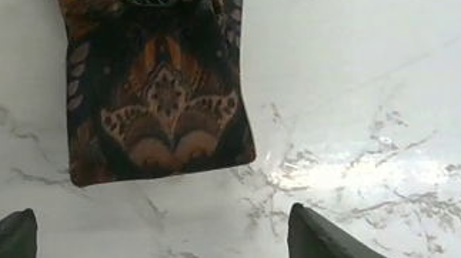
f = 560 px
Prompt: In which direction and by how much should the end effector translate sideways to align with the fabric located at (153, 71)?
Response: left 0.2 cm

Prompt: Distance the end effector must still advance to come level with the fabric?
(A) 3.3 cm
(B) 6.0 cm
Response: (A)

